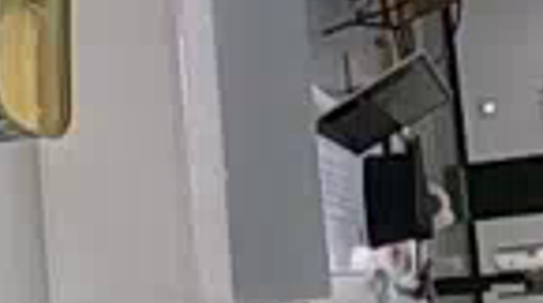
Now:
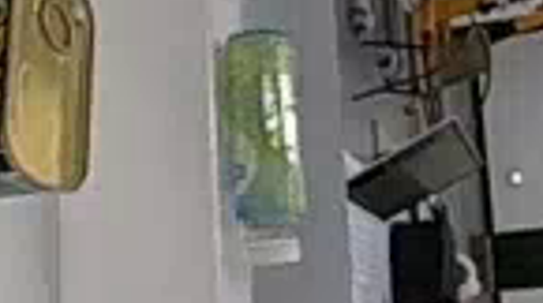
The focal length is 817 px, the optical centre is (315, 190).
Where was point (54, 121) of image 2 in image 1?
[36, 70]
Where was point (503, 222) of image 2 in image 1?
[477, 152]
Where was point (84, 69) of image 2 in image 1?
[62, 19]
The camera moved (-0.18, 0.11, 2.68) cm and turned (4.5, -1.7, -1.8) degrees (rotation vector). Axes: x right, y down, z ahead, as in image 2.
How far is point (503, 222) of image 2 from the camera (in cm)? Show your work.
Same point in image 1: (477, 152)
Lens distortion: small
Without the rotation = (477, 152) rotated by (-4.5, 1.7, 1.8) degrees = (502, 222)
Parallax in x = 502 − 503 = -1 px, too small to triangulate
Estimated depth ≈ 870.4 cm
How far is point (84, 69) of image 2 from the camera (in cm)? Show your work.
Same point in image 1: (62, 19)
Lens distortion: small
Without the rotation = (62, 19) rotated by (-4.5, 1.7, 1.8) degrees = (96, 79)
Parallax in x = 96 − 84 = 12 px
Pixels from centre = 96 − 315 = -219 px
Depth = (focal length × move right − pixels from centre × move ahead) ÷ parallax = (817 × (-0.18) − (-219) × 2.68) ÷ 12 = (-147.06 − (-586.92)) ÷ 12 = 439.86 ÷ 12 = 36.7 cm
